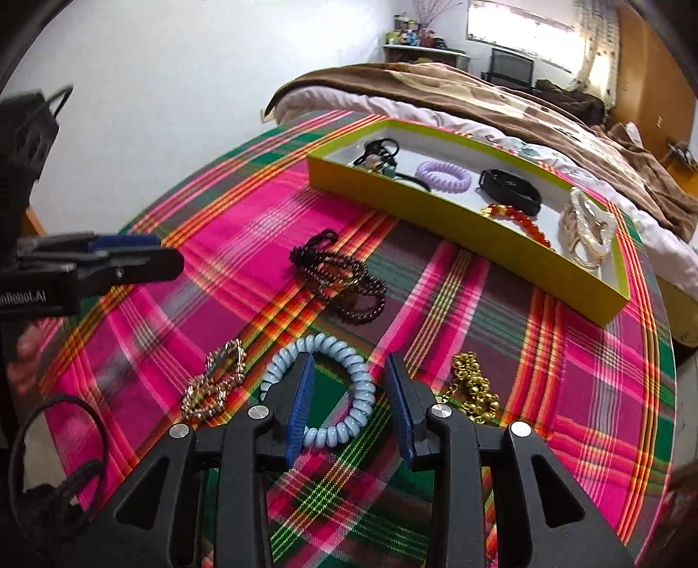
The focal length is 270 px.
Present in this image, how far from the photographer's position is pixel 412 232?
188mm

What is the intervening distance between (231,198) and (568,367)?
30.4 centimetres

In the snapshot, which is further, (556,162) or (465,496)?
(556,162)

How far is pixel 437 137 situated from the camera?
0.259 metres

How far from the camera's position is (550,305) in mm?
143

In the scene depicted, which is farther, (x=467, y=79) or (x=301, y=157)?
(x=467, y=79)

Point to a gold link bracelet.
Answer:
(216, 385)

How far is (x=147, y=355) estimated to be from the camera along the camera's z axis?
5.21 inches

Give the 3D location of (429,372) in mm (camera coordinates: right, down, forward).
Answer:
(41, 39, 125)

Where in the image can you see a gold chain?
[473, 389]

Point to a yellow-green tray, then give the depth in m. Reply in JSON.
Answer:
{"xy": [458, 216], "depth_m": 0.160}

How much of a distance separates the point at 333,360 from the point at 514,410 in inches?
3.88

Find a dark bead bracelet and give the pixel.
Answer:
(340, 278)

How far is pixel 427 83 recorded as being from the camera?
73.3 centimetres

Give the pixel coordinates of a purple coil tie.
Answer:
[443, 175]

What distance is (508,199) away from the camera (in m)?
0.197

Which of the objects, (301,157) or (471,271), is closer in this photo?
(471,271)

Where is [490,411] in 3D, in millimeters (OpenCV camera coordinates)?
(69, 57, 107)

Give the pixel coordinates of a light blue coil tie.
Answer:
(327, 389)

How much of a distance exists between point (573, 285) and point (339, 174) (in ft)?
0.628

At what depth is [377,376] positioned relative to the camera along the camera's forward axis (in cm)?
12.5

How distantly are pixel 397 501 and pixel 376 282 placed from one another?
0.116 metres

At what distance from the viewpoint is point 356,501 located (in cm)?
8.9
